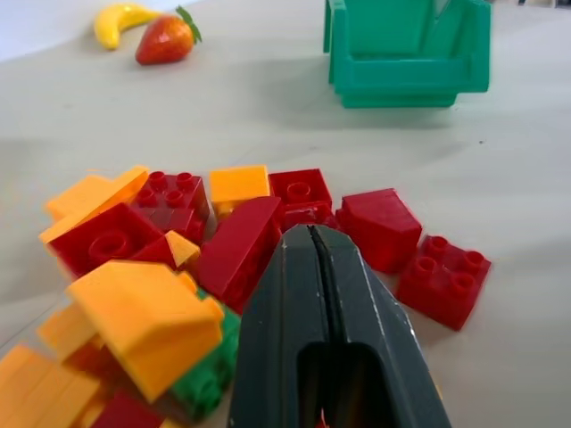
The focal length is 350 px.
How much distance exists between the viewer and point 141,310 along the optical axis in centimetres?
10.0

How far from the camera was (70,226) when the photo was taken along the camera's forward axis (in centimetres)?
17.0

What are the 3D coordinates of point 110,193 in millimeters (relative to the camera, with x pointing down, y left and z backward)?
(-12, 93, -186)

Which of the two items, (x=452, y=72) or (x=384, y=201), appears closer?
(x=384, y=201)

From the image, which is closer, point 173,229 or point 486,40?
point 173,229

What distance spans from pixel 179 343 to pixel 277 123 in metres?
0.226

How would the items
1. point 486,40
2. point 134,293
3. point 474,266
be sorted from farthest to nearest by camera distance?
point 486,40 > point 474,266 > point 134,293

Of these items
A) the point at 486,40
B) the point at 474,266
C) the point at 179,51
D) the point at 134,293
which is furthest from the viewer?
the point at 179,51

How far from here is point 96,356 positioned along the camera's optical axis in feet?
0.401

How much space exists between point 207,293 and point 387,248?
3.20 inches

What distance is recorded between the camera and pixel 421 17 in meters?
0.320

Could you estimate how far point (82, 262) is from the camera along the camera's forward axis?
147 millimetres

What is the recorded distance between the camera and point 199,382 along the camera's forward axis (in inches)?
4.63

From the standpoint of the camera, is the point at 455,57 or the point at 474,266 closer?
the point at 474,266

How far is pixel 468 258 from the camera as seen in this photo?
0.509 feet

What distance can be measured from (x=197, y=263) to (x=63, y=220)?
0.266 ft

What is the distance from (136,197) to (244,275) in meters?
0.080

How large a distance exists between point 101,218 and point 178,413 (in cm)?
8.7

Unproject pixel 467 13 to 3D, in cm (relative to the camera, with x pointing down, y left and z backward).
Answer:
(-15.2, -13.7, -26.0)

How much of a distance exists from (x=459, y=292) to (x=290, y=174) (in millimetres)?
102

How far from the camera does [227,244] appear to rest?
0.507 feet

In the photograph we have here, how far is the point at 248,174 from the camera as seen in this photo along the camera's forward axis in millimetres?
189

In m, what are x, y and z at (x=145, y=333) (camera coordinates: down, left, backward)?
(0.033, 0.038, -0.095)
